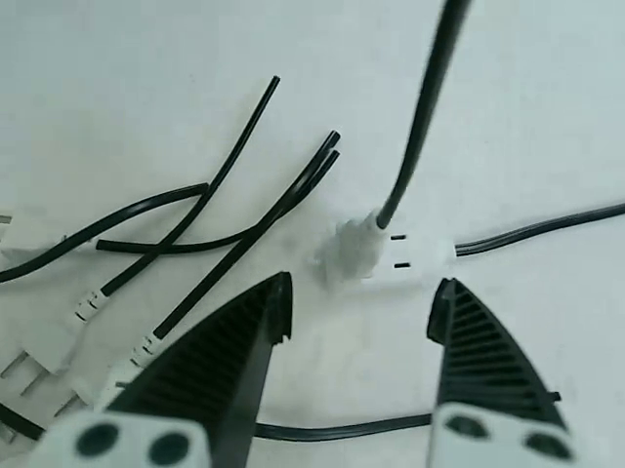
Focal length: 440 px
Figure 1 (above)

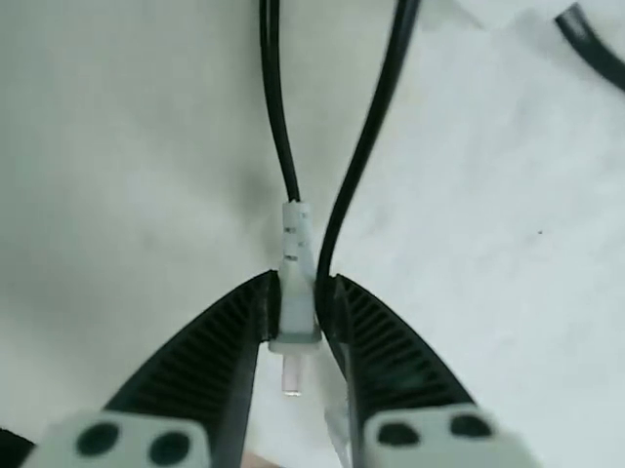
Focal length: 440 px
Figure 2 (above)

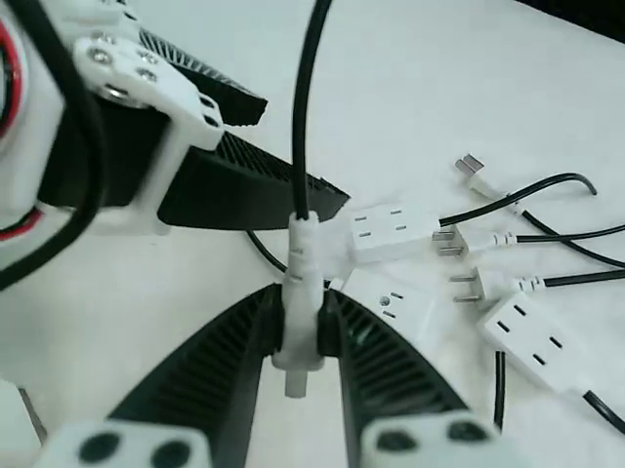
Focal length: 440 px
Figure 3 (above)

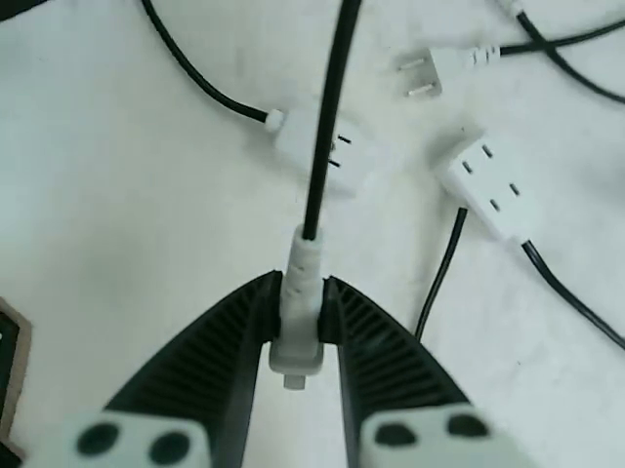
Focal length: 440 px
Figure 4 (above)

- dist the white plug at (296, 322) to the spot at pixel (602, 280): 19 cm
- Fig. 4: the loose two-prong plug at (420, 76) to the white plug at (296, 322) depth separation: 10 cm
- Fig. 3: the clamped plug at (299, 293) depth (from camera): 12 cm
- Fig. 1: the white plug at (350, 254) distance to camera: 20 cm
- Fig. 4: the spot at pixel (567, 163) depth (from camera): 23 cm
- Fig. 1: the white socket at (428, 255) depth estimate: 20 cm
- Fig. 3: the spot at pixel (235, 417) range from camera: 9 cm
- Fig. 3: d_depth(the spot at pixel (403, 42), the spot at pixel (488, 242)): 12 cm
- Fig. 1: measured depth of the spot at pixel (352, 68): 24 cm
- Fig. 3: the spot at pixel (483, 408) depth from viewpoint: 23 cm
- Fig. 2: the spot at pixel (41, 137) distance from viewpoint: 13 cm
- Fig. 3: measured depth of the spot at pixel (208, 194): 12 cm
